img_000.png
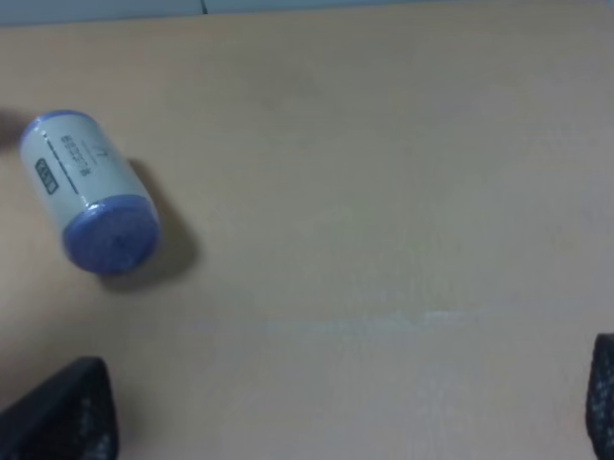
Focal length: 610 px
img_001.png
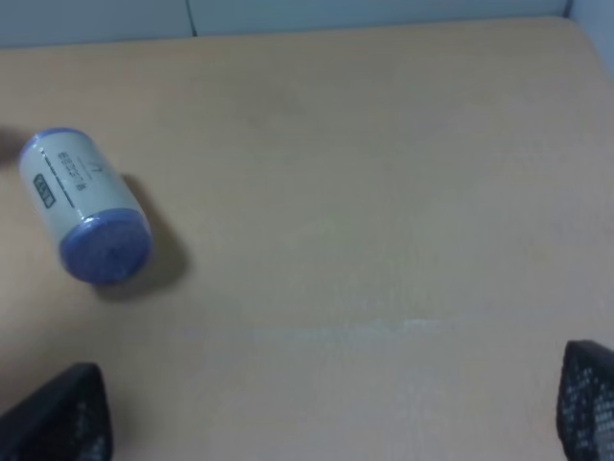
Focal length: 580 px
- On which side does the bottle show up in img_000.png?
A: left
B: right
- A
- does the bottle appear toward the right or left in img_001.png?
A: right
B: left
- B
